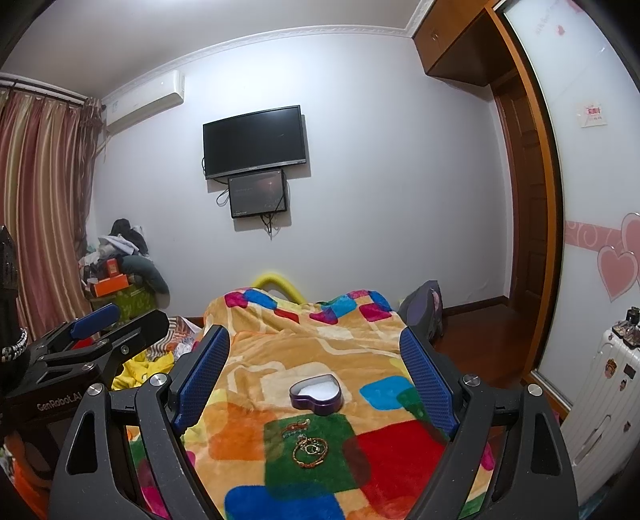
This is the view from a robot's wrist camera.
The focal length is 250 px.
Checking: how far is the point at (x=384, y=72) from my camera right now in feet? Digits only.

4.8

How much distance separates the camera from the point at (x=157, y=232) in feet? Digits only.

5.7

What's the range from the camera to the point at (x=428, y=198) in feet? Digits only.

5.4

What distance separates the point at (x=275, y=80) from the camera in feet? Digits only.

4.9

what is distance of the point at (x=383, y=267) to the camera
Answer in feet. Digits only.

5.8

Now find how far the point at (x=142, y=266) is from the point at (x=275, y=80). Answer in feet. Digits only.

5.7

Tell me the distance from the viewpoint to the point at (x=154, y=81). Answer in feet. Digits only.

4.3

